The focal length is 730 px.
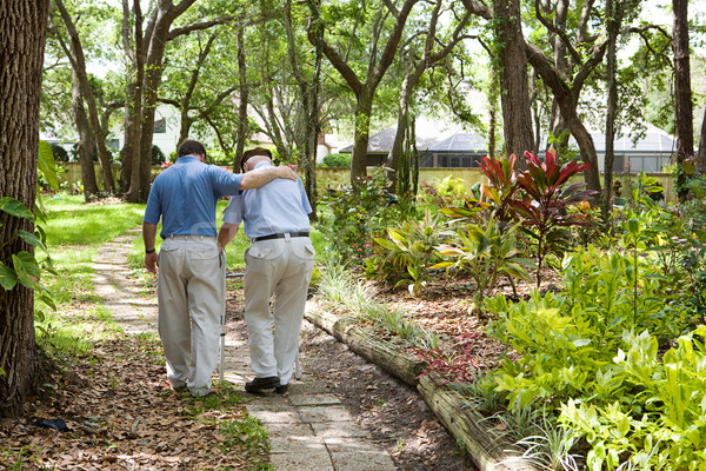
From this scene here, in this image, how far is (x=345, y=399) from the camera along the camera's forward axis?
5.26m

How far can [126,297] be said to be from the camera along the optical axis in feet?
29.6

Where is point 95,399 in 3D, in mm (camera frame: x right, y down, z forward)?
(-1603, 1023, 4531)

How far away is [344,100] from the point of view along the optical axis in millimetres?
28281

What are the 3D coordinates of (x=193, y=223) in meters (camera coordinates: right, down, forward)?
(-1.08, -0.08, 4.93)

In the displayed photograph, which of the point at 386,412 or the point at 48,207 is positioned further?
the point at 48,207

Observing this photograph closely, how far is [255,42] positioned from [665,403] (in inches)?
915

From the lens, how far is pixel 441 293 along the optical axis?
7.46m

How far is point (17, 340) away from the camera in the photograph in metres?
3.98

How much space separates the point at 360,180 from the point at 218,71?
70.9ft

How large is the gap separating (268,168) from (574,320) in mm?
2272

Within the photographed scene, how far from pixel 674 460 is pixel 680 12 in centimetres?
1195

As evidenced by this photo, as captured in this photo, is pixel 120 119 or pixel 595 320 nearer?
pixel 595 320

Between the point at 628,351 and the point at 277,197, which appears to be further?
the point at 277,197

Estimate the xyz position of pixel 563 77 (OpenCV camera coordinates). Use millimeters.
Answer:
(4836, -3644, 16734)

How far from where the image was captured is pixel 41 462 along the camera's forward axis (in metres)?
3.39

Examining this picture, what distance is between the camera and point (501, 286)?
24.7 ft

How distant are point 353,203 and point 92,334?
4.07 meters

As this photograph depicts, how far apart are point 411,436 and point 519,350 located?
3.35 ft

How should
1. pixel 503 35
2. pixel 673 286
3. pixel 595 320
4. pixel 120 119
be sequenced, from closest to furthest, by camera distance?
pixel 595 320 → pixel 673 286 → pixel 503 35 → pixel 120 119

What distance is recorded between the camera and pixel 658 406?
3.41 m

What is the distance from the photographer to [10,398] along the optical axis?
12.8ft

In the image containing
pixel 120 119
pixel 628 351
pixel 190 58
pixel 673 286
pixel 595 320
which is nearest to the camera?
pixel 628 351
